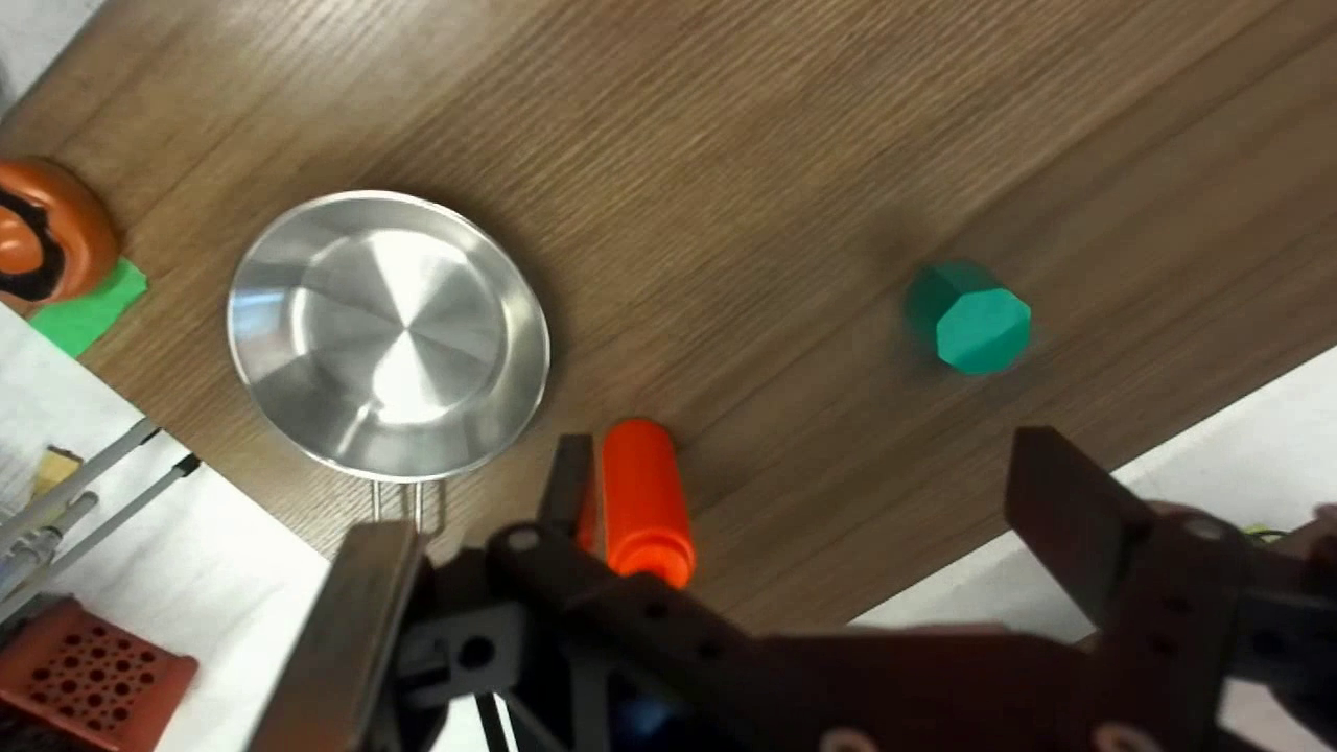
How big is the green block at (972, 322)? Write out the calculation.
True size: about 5.6 cm
Endpoints: (917, 274), (1014, 358)
Apparent size = sqrt((1014 - 917)^2 + (358 - 274)^2) = 128 px
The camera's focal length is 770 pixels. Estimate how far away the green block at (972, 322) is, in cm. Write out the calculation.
Distance from the camera = focal length * true size / apparent size = 770 * 5.6 / 128 = 33.7 cm
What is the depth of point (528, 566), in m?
0.107
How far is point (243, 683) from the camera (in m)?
1.436
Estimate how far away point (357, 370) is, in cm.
36.0
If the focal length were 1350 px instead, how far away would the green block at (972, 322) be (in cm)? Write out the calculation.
Distance from the camera = focal length * true size / apparent size = 1350 * 5.6 / 128 = 59.1 cm
